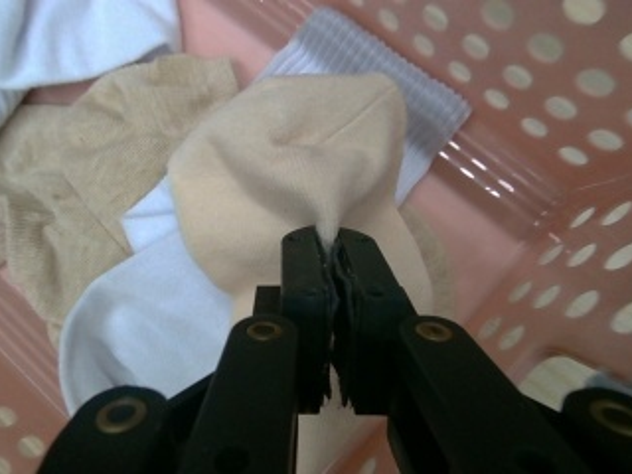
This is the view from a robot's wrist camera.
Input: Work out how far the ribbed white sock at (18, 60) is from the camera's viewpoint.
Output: I'd estimate 15.2 cm.
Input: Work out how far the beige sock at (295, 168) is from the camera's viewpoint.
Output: I'd estimate 10.7 cm.
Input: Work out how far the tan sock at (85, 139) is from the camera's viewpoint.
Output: I'd estimate 15.1 cm.
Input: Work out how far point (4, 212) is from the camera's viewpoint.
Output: I'd estimate 14.8 cm.
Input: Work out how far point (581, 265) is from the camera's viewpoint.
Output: I'd estimate 12.0 cm.
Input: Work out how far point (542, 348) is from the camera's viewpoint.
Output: I'd estimate 11.0 cm.
